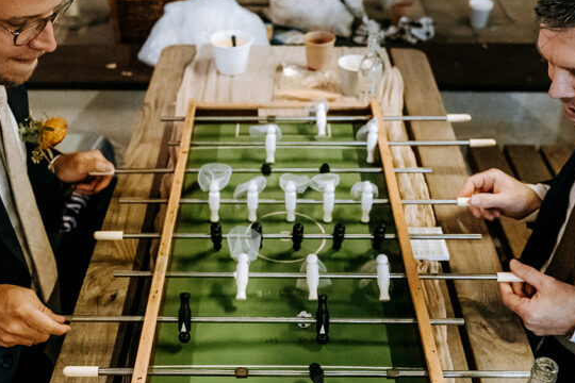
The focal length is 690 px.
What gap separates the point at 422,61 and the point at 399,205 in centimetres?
127

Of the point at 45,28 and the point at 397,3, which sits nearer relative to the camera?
the point at 45,28

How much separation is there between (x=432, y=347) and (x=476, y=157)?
213 centimetres

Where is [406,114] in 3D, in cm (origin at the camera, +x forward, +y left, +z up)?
(297, -51, 33)

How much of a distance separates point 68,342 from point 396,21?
3650 millimetres

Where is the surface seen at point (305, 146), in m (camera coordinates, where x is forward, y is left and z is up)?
(2.61, -0.07, 0.17)

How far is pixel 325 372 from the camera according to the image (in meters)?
1.75

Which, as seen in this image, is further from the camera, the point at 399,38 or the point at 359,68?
the point at 399,38

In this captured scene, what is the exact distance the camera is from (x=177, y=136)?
275 centimetres

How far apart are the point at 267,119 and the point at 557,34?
117 centimetres

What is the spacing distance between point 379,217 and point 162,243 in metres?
0.72

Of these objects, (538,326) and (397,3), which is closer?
(538,326)

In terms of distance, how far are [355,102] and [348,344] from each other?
121 cm

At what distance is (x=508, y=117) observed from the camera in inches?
165

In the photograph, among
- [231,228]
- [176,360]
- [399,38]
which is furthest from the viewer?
[399,38]

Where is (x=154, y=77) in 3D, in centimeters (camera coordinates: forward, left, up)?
(311, 60, 52)

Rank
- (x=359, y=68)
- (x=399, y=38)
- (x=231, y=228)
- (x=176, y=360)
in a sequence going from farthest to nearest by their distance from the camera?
1. (x=399, y=38)
2. (x=359, y=68)
3. (x=231, y=228)
4. (x=176, y=360)

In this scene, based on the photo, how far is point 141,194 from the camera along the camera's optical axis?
8.06 ft

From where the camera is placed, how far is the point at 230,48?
9.86 ft

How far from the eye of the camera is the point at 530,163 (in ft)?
12.0

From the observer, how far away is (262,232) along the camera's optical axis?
2216 millimetres

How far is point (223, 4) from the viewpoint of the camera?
3997mm

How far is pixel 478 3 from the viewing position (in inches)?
193
